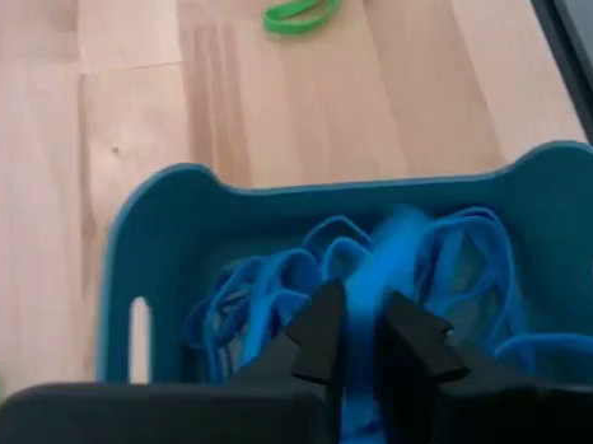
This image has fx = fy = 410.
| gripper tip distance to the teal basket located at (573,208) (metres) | 0.085 |
